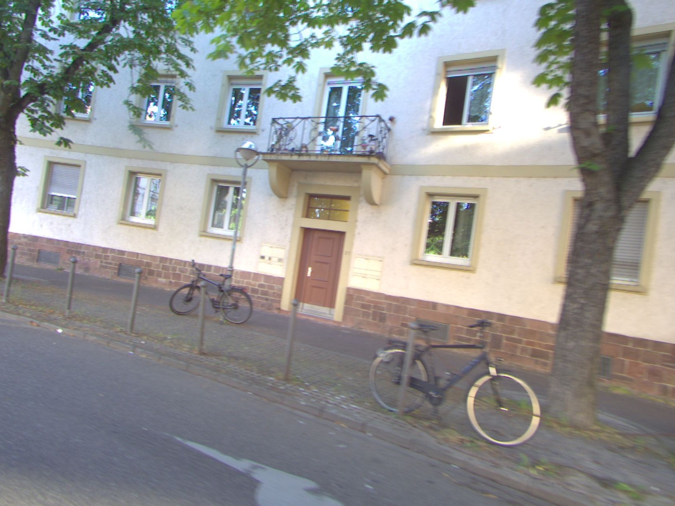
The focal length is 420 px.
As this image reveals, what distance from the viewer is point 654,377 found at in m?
7.28

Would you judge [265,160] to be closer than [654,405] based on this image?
No

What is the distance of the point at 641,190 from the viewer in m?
4.85

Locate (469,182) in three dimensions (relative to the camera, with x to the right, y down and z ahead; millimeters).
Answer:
(2931, -1497, 9382)

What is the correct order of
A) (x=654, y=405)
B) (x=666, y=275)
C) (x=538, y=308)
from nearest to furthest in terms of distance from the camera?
(x=654, y=405), (x=666, y=275), (x=538, y=308)

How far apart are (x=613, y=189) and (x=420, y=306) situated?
17.1ft

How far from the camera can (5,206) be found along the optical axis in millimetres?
9803

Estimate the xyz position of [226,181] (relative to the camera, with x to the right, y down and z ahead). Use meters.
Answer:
(-3.22, -2.00, 12.05)

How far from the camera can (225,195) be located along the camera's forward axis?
42.3ft

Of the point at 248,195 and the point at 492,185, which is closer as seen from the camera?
the point at 492,185

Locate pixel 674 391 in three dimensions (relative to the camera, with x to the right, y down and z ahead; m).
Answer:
(5.70, 2.25, 7.13)

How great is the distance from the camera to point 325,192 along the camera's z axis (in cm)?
1096

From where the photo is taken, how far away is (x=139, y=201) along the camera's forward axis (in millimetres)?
13557

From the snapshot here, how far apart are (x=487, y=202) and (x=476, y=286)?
1.78m

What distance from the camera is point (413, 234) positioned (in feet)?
32.5

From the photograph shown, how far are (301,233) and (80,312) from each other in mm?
5471

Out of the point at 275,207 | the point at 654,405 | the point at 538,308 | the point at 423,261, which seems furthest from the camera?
the point at 275,207

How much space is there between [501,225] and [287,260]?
5.42 metres

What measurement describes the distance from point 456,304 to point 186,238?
793 cm

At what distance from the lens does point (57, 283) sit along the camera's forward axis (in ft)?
35.8

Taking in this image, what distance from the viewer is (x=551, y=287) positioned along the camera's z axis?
329 inches

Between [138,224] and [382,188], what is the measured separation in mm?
7627

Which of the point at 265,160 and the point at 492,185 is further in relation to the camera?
the point at 265,160
